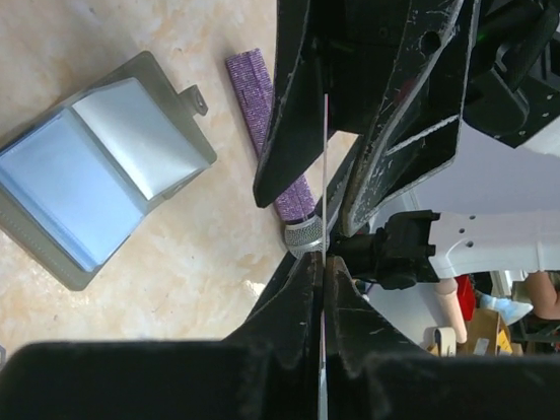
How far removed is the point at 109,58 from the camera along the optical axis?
0.35 meters

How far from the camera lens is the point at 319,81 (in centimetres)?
20.3

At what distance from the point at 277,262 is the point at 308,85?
0.33 metres

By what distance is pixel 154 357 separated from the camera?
34 millimetres

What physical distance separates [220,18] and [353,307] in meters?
0.43

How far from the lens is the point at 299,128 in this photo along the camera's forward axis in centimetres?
20.2

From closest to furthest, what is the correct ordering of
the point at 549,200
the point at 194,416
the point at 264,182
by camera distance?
the point at 194,416, the point at 264,182, the point at 549,200

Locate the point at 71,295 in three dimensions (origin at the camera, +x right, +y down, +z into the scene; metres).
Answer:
(-0.145, 0.060, 0.319)

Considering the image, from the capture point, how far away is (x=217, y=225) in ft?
1.44

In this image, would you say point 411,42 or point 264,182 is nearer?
point 411,42

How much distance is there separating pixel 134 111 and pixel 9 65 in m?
0.08

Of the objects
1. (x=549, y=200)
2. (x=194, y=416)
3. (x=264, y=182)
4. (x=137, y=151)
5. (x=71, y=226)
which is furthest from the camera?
(x=549, y=200)

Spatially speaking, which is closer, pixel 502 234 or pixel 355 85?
pixel 355 85

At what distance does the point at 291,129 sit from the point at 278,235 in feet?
1.06

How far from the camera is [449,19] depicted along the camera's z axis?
15.2cm

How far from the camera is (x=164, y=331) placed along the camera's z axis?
0.38 metres

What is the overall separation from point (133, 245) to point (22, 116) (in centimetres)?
11.9

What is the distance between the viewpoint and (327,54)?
7.91 inches

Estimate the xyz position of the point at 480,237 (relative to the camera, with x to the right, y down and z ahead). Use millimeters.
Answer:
(217, 30, 457)

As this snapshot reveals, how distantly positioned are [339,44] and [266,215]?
1.024ft

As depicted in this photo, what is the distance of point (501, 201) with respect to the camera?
78.1cm

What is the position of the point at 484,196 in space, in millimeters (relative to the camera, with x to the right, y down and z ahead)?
(385, -26, 792)

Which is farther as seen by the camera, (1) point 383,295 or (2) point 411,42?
(1) point 383,295
